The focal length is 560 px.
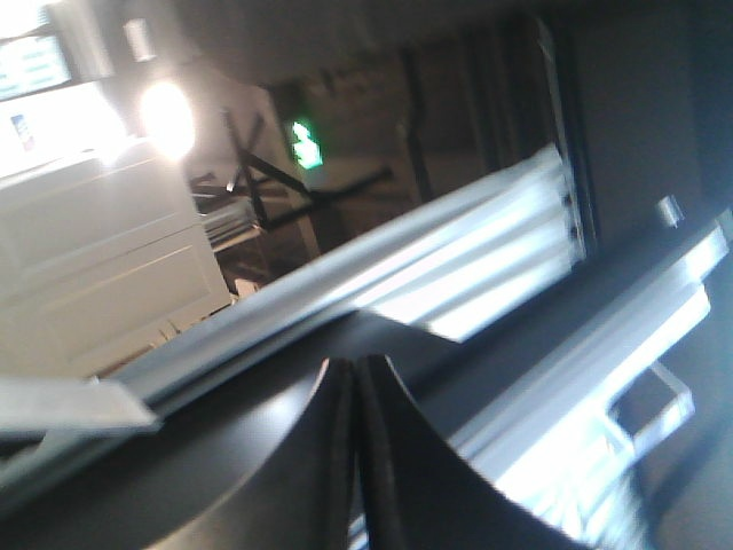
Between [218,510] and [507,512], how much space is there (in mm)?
32

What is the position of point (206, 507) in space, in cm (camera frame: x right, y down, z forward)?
(-13.8, 25.0, 54.9)

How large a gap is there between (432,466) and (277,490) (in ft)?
0.066

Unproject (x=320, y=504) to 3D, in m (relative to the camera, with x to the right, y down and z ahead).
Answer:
(-0.003, 0.029, 0.065)

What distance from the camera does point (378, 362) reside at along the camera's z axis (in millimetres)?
109

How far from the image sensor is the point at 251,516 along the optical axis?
0.207 ft

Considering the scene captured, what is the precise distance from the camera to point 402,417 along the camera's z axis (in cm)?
8.8

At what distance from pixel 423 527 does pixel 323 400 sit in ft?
0.119

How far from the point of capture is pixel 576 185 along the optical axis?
130.0cm

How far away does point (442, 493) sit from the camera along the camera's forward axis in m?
0.068

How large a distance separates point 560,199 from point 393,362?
2.500ft

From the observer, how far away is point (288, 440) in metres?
0.083

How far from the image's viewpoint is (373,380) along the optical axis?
0.328 feet

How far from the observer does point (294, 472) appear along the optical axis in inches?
2.88

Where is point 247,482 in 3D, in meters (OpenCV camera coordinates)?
(-0.013, 0.029, 0.070)

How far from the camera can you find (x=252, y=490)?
2.76 inches

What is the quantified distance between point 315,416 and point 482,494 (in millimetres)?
30
